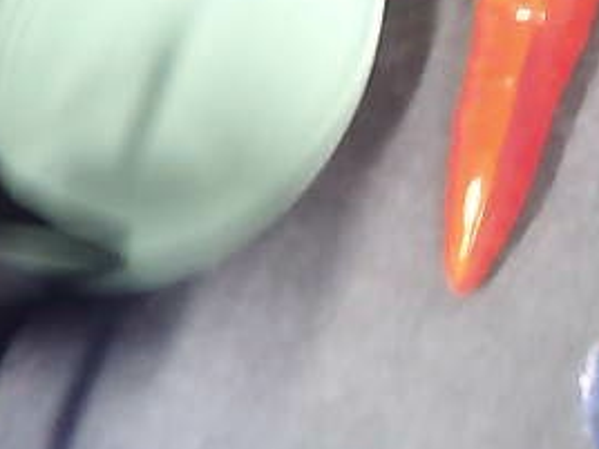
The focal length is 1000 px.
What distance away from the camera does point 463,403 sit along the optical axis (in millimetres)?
327

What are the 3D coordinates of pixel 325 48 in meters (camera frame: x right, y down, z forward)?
(0.010, -0.067, 0.379)

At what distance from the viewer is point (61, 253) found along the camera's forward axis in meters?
0.318

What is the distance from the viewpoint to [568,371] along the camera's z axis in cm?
31.9

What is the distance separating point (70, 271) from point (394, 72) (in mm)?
137

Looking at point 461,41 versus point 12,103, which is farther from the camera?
point 12,103

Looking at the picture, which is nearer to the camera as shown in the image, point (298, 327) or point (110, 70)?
point (298, 327)

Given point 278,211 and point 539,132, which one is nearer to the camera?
point 539,132

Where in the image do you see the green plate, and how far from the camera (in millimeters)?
(184, 3), 409 millimeters

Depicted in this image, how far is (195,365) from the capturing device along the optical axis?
0.363 m

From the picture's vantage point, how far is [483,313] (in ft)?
1.092

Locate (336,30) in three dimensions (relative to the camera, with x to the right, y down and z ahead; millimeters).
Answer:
(14, -73, 377)

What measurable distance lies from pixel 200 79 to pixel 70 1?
8.0 centimetres

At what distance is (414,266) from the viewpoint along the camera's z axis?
0.345m

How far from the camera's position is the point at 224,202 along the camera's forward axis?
0.377 metres

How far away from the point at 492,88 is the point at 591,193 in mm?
47

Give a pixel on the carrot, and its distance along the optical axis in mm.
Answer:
(521, 70), 325 mm

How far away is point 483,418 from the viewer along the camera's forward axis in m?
0.324

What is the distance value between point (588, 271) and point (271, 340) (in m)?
0.109
